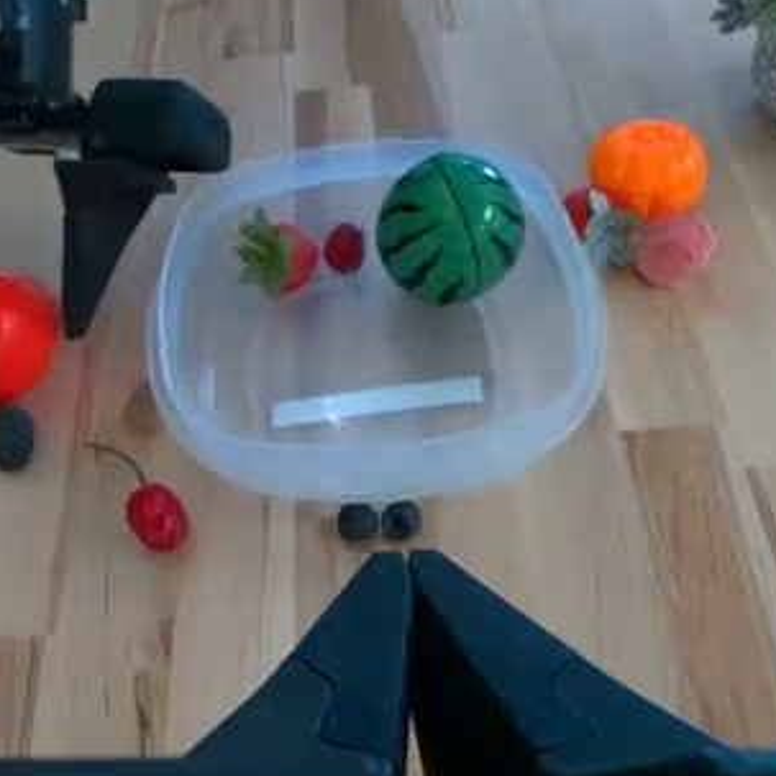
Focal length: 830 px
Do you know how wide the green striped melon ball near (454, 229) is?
about 6.1 cm
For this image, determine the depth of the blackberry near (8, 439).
about 34.1 cm
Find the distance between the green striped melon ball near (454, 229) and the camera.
about 33.2 cm
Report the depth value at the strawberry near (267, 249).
about 37.9 cm
